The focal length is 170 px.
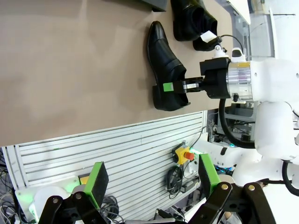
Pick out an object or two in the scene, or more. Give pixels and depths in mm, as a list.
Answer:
- ribbed grey panel (117, 144): 638 mm

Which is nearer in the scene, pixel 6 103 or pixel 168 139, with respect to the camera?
pixel 6 103

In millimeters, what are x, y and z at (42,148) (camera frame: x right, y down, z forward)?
(-342, 104, 447)

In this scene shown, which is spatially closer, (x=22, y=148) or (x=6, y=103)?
(x=6, y=103)

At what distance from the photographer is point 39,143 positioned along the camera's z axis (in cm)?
44.1

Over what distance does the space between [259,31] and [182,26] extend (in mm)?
3807

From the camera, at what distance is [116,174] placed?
0.653 meters

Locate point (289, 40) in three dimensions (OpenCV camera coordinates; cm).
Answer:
(296.0, -159.5, 252.5)

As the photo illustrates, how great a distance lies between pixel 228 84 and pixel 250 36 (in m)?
4.024

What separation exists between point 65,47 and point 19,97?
0.496 feet

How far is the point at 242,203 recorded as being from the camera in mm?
86

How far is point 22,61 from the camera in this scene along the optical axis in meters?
0.272

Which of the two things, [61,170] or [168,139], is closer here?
[61,170]

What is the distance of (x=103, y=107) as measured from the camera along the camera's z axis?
0.426m

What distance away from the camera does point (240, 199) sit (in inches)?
3.37

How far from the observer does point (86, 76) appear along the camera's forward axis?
1.249 ft

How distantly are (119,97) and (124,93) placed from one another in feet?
0.060

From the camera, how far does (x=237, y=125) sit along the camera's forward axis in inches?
100.33
